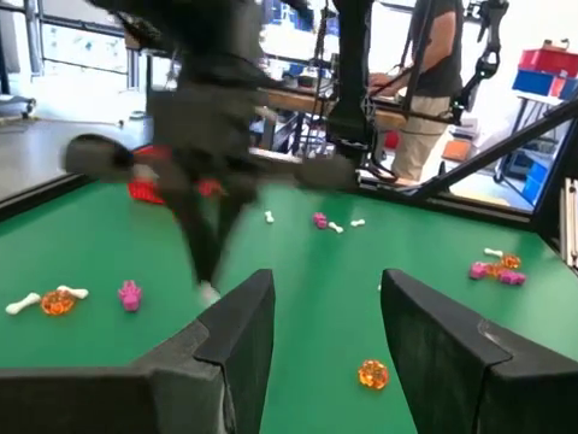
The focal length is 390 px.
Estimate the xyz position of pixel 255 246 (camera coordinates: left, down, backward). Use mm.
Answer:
(40, 36, -479)

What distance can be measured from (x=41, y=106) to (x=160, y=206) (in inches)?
147.20

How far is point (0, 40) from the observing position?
3.329m

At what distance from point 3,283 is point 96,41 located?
4108mm

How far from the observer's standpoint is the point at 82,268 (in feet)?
1.237

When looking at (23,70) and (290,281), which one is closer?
(290,281)

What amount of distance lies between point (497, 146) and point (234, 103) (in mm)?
583

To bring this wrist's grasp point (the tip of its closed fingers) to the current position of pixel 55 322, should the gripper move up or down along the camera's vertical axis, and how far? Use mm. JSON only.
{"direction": "down", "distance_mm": 63}

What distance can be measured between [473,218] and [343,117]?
0.986ft

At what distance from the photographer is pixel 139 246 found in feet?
1.421

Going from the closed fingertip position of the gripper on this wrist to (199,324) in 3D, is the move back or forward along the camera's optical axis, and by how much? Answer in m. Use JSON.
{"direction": "back", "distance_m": 0.036}

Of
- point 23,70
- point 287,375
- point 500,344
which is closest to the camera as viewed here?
point 500,344

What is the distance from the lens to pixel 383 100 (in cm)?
188.1

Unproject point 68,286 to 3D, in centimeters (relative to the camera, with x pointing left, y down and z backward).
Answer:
(19.8, 6.2, -34.8)

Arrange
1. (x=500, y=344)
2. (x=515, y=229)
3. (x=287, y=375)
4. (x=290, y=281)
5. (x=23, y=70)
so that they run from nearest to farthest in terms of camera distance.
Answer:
1. (x=500, y=344)
2. (x=287, y=375)
3. (x=290, y=281)
4. (x=515, y=229)
5. (x=23, y=70)

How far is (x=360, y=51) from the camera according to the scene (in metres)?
0.563

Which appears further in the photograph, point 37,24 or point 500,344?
point 37,24

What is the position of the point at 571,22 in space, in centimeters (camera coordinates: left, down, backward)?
(-246.1, -169.5, -336.5)

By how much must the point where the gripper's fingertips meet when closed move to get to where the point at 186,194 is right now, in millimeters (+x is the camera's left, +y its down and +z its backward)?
(74, -34, -130)

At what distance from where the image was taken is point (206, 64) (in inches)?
9.20

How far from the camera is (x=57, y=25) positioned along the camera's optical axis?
3733 millimetres

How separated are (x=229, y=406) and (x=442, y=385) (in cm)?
3.9

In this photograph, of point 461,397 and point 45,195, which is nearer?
point 461,397

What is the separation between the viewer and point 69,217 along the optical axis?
1.524 feet

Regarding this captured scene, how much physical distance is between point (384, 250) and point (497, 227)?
0.959 feet

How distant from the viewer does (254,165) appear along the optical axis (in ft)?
0.824

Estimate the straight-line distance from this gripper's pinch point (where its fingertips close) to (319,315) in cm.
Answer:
27.5
